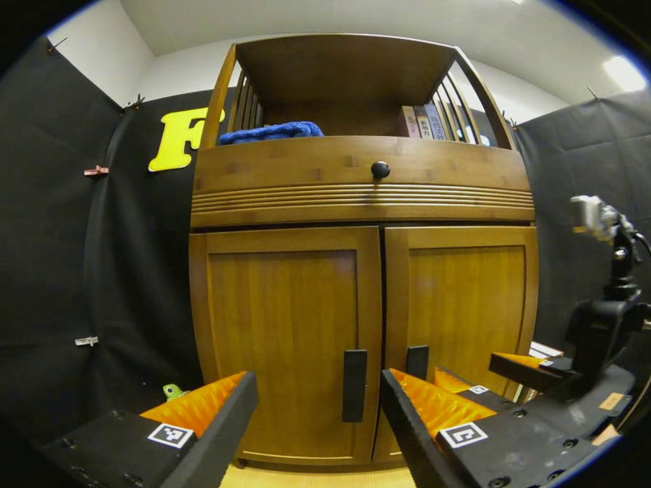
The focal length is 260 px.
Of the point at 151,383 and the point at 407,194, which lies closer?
the point at 407,194

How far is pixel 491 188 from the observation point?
1.168 feet

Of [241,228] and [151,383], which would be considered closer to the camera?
[241,228]

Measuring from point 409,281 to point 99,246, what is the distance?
104.2cm

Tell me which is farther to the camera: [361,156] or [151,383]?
[151,383]

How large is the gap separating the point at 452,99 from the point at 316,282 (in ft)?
2.289

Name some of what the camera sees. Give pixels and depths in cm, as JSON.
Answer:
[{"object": "round knob", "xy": [380, 170], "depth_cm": 34.3}, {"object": "blue cloth", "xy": [274, 131], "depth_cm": 42.5}]

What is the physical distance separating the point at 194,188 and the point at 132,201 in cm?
66.0

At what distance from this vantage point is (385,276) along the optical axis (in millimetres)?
363

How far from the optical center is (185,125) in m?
0.828

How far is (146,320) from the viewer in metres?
0.748

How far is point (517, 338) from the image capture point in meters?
0.337

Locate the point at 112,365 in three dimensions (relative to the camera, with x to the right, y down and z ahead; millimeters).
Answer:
(-846, 538, 651)

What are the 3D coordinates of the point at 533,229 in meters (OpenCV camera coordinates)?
(0.361, -0.033, 0.343)

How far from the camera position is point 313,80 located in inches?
26.09

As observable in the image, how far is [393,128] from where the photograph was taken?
0.793 meters

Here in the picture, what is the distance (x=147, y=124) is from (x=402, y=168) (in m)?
1.089

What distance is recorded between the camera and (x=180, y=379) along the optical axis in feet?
2.500
